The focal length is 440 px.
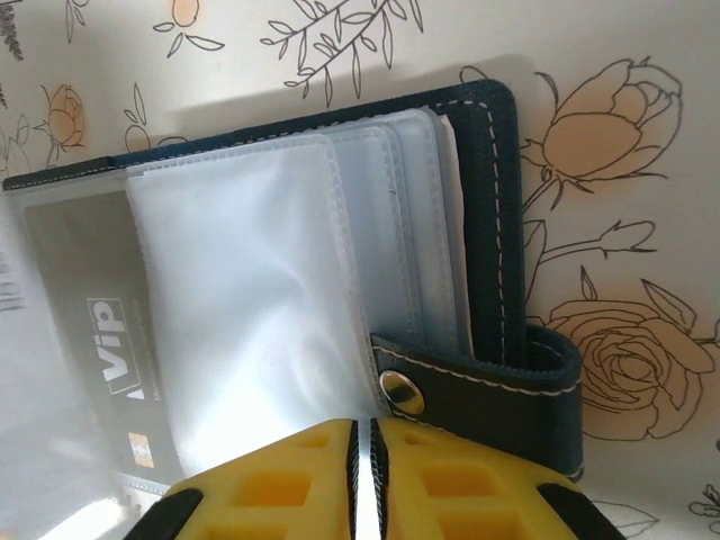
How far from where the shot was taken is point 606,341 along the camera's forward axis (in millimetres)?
73

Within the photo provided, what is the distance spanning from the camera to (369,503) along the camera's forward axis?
97 mm

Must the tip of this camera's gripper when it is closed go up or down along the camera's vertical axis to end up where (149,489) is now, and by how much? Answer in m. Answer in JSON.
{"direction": "down", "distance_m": 0.033}

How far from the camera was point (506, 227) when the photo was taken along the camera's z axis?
2.81 inches

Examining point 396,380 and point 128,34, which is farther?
point 128,34

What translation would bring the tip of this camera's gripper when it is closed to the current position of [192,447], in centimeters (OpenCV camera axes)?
(-4.5, 1.0, 2.0)

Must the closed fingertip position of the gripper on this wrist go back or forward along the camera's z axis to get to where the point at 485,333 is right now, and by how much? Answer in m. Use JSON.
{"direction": "back", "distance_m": 0.017}

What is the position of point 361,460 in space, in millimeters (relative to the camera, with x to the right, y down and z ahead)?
(0, 41, 93)

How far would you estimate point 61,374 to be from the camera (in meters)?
0.137

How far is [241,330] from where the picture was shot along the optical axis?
9.5 centimetres

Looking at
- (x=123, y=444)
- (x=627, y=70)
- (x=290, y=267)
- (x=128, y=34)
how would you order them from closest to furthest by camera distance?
(x=627, y=70) → (x=290, y=267) → (x=128, y=34) → (x=123, y=444)

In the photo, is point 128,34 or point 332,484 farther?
point 128,34

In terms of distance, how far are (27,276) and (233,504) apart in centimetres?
11.3

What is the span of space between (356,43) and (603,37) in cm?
4.1

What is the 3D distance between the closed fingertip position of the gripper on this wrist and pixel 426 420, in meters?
0.020

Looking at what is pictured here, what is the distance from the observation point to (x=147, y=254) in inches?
3.99

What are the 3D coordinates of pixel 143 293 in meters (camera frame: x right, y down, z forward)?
(-0.055, 0.006, 0.110)

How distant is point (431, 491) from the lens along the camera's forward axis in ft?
0.227

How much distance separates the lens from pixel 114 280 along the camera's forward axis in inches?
4.55

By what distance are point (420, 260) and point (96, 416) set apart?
0.123m

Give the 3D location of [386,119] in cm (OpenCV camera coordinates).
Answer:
(0.4, -2.5, 7.3)

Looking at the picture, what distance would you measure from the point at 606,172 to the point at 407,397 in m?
0.050

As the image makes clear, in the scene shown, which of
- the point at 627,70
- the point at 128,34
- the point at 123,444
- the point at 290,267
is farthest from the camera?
the point at 123,444

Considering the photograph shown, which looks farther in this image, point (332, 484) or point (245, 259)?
point (245, 259)

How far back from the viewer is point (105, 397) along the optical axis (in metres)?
0.132

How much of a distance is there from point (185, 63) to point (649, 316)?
0.356ft

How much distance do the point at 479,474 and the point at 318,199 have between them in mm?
53
